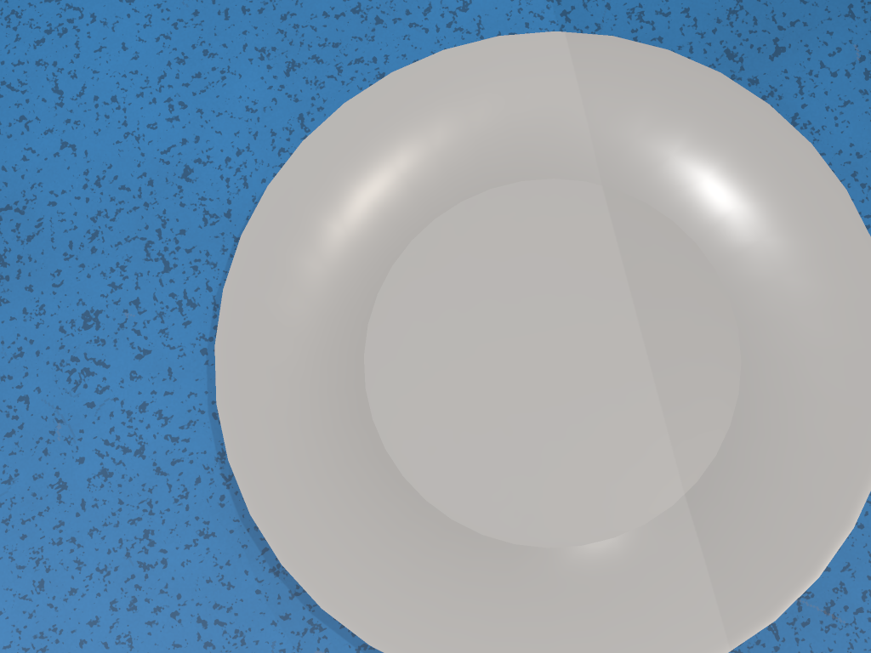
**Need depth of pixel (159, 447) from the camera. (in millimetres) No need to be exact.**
462

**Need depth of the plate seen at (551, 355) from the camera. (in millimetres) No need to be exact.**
455

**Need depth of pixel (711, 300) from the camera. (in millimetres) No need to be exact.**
455

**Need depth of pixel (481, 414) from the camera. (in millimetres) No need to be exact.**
453

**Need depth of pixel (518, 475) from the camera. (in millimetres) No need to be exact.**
449

